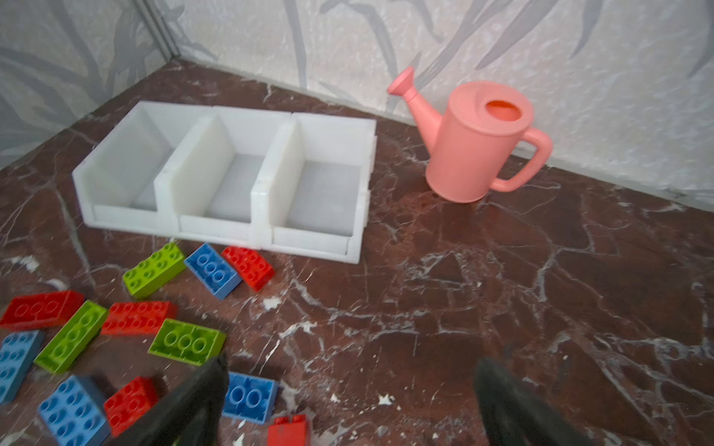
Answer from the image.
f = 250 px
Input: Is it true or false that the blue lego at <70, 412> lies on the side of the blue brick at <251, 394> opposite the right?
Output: True.
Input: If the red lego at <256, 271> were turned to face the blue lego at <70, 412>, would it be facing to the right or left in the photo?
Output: Left.
